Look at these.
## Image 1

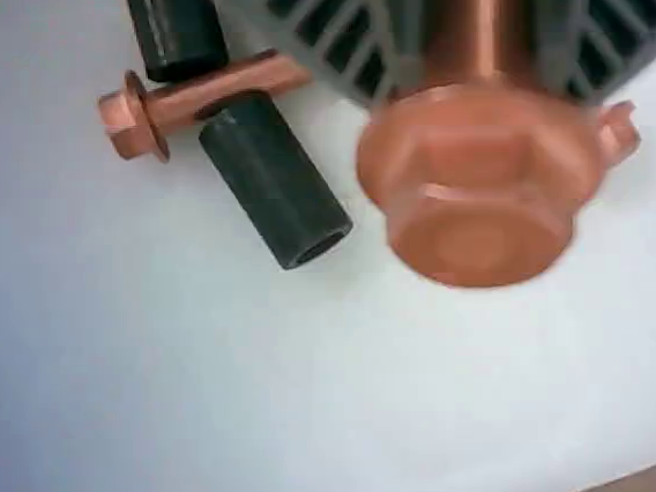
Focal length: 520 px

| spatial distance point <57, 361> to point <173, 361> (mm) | 54 |
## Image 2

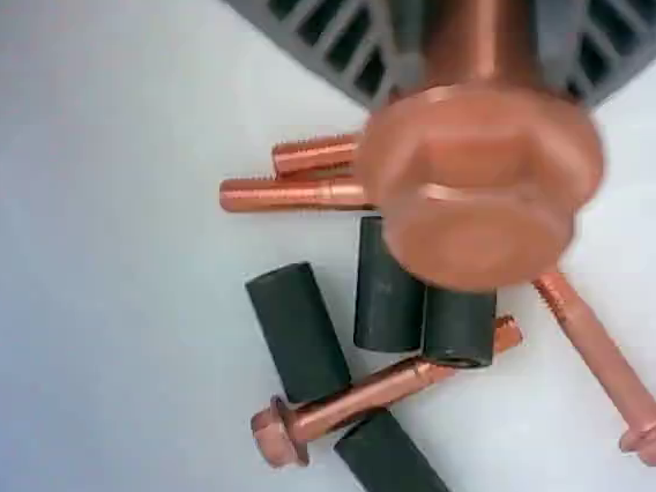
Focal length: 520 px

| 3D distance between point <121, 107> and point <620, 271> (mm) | 295 |
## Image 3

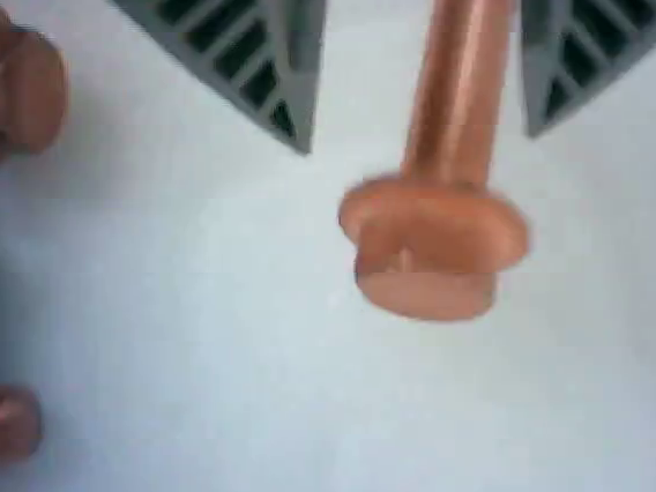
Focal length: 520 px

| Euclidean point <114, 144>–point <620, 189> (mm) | 138 |
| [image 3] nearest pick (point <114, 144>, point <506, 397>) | point <114, 144> |
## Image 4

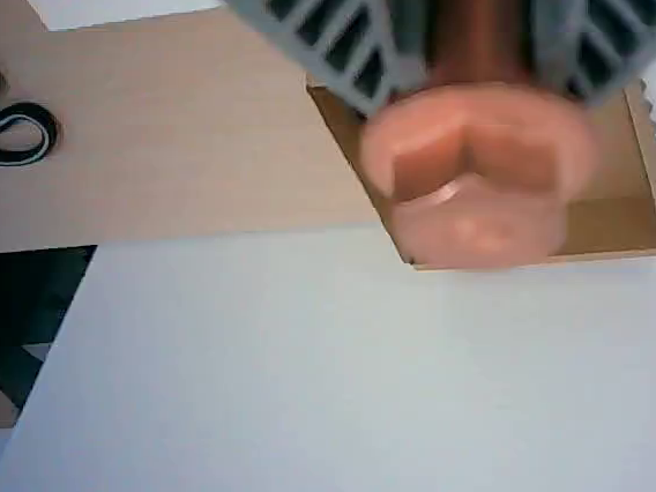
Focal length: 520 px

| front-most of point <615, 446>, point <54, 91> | point <615, 446> |
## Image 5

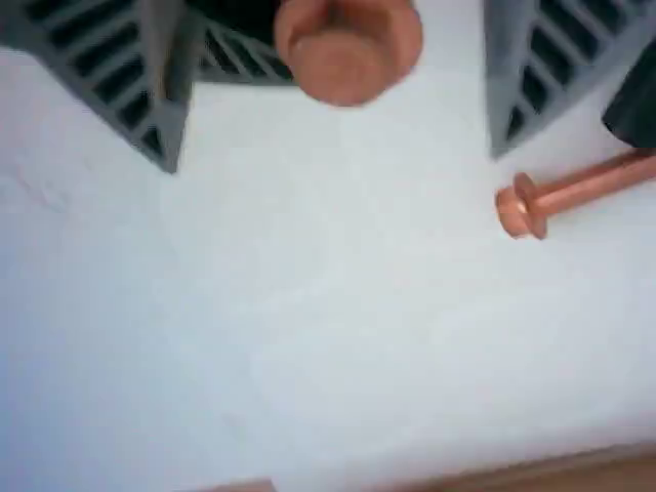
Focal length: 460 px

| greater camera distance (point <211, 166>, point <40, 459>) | point <211, 166> |
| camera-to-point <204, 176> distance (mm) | 287 |
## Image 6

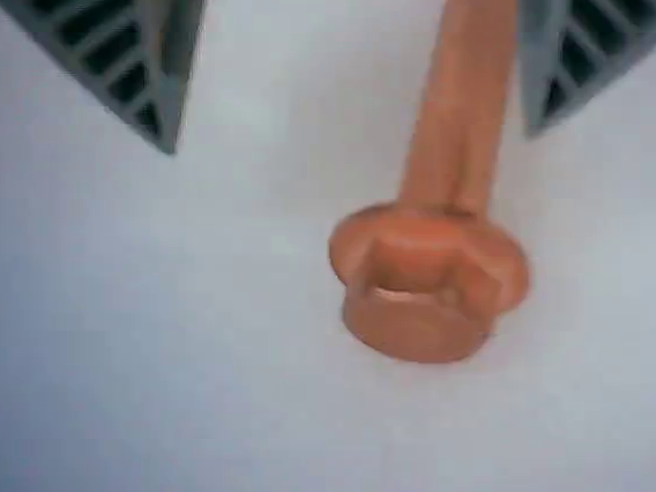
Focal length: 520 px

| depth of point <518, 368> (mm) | 160 |
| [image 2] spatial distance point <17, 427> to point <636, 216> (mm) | 362 |
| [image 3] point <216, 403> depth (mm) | 166 |
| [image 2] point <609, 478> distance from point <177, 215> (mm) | 281 |
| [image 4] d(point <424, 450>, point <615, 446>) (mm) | 148 |
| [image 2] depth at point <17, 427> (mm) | 290 |
